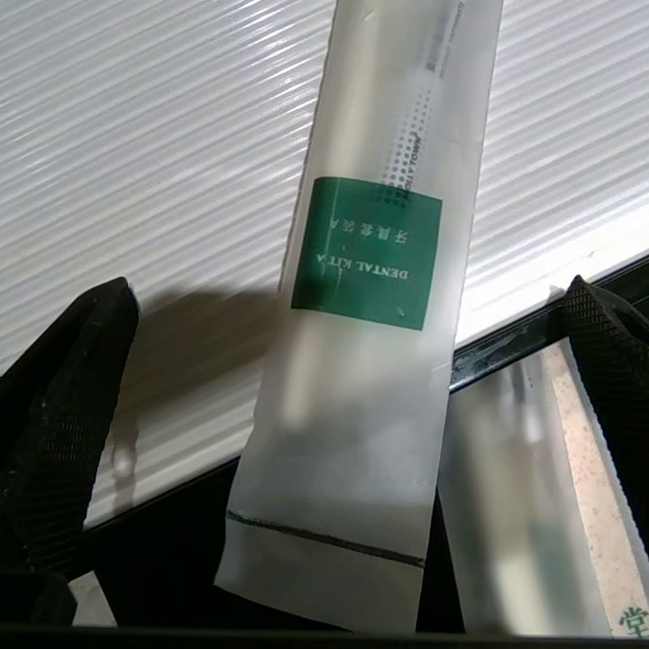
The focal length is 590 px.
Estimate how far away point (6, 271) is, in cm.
13.6
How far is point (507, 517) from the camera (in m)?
0.166
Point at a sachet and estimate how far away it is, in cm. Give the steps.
Position in the image: (369, 251)
Endpoints: (280, 292), (456, 320)
Span in the image = sqrt((456 - 280)^2 + (320 - 292)^2) = 178 px
Physical span ≈ 3.7 cm
Depth = focal length * physical span / span in the image = 590 * 3.7 / 178 = 12.3 cm
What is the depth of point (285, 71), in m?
0.135
